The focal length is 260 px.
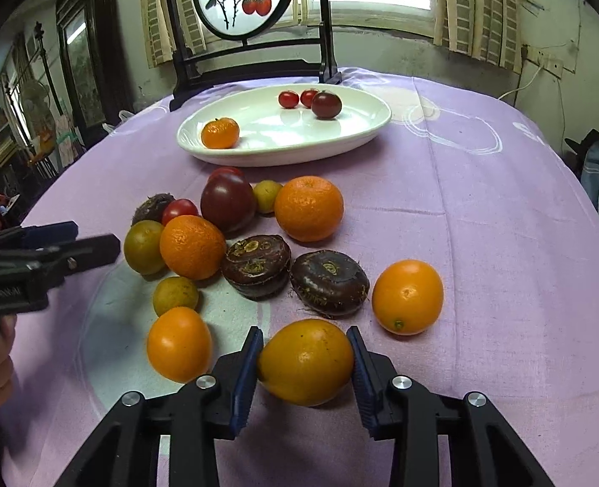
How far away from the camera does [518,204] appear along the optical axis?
182 mm

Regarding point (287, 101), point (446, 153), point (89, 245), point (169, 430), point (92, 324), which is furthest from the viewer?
point (287, 101)

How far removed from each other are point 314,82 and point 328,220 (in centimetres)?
43.5

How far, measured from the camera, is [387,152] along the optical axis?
0.251 meters

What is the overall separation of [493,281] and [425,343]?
71 millimetres

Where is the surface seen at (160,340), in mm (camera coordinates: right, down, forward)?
(-66, 44, 104)

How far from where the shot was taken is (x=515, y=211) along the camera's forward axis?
0.177m

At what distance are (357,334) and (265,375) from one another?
42 millimetres

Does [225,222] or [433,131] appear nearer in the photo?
[225,222]

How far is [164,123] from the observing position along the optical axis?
15.86 inches

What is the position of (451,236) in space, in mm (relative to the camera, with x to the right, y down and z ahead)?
(112, -7, 168)

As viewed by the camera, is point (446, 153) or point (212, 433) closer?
point (212, 433)

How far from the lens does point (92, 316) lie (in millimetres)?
148

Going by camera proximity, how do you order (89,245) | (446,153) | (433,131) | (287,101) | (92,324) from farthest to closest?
(287,101) > (433,131) > (446,153) > (92,324) > (89,245)

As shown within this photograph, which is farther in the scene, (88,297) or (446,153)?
(446,153)

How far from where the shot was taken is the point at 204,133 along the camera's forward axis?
25.6cm

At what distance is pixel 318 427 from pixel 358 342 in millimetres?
48

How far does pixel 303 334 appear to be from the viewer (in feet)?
0.305

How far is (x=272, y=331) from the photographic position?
135mm

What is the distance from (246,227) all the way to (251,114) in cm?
24.3

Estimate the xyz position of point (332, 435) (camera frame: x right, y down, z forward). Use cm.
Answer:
(1.5, 8.8, 9.5)

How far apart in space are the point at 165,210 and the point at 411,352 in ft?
0.636

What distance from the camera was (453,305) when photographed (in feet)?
0.434
